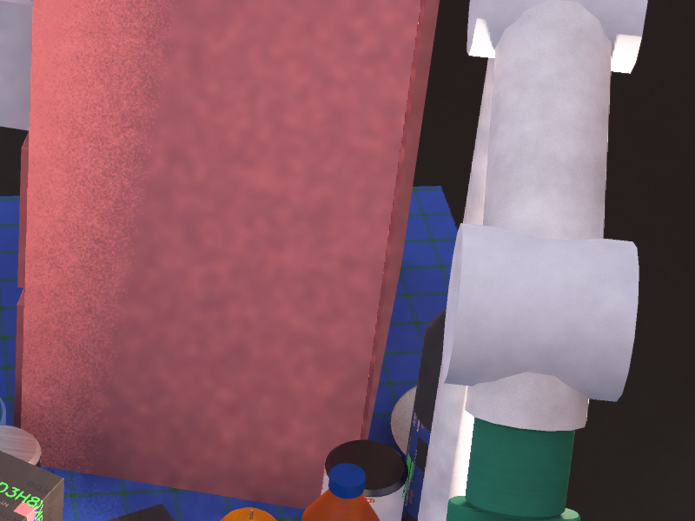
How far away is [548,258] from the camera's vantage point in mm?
1557

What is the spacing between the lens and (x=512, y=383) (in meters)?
1.565

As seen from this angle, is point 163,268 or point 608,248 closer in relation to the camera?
point 608,248

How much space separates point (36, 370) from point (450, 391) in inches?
19.11

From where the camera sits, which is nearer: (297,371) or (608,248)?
(608,248)

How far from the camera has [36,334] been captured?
2.168m

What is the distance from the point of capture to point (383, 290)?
209.8cm

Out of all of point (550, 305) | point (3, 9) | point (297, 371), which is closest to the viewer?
point (550, 305)

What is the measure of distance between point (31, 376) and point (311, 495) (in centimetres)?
27.8

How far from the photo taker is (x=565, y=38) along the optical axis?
1.643 meters

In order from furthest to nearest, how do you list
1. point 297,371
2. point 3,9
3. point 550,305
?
point 297,371
point 3,9
point 550,305

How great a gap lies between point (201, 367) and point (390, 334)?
1.153 ft

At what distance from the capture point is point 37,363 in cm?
218.7

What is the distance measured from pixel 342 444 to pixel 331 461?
0.026 meters

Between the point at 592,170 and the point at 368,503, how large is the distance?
531mm

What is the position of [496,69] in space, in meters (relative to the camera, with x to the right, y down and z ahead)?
(0.102, -0.131, 1.667)

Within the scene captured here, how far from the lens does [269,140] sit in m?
2.013

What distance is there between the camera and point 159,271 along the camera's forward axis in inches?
83.00

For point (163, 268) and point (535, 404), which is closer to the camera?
point (535, 404)

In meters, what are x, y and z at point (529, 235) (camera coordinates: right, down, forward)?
(0.118, -0.016, 1.576)

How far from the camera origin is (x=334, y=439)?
2194 millimetres

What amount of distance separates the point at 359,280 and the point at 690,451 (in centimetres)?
146.7

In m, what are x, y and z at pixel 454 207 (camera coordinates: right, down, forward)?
(0.171, -0.084, 3.870)
